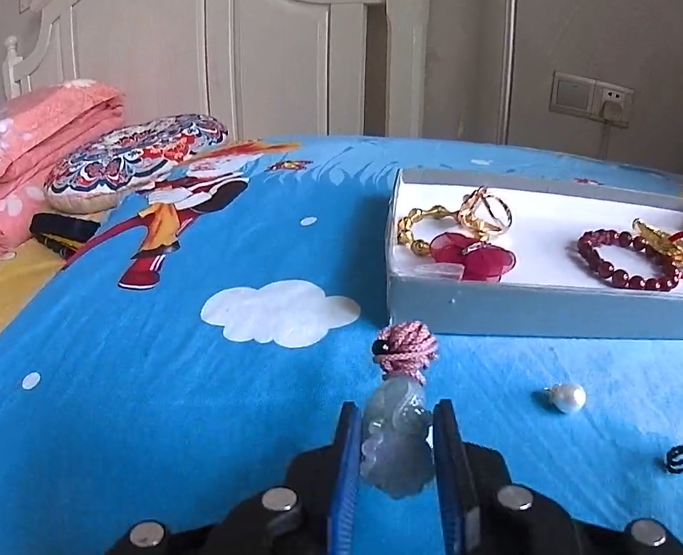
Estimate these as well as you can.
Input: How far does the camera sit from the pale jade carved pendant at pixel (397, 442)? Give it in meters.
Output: 0.110 meters
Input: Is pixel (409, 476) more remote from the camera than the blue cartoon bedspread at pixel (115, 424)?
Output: no
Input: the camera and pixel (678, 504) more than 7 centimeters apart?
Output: yes
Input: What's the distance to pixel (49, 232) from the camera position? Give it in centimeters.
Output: 68.3 centimeters
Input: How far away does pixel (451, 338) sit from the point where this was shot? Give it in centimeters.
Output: 21.0 centimeters
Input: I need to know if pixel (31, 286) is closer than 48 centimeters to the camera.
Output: no
